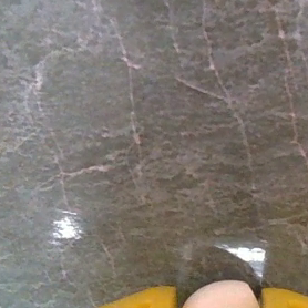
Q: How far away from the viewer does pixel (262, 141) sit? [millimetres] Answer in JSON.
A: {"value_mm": 76}
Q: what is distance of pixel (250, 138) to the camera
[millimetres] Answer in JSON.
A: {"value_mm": 76}
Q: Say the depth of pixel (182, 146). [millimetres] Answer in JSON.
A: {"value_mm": 80}
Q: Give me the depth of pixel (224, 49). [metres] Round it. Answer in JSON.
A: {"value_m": 0.07}
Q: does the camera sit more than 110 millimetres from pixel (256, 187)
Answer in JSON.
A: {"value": false}
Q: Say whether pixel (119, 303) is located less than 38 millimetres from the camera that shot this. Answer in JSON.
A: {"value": false}
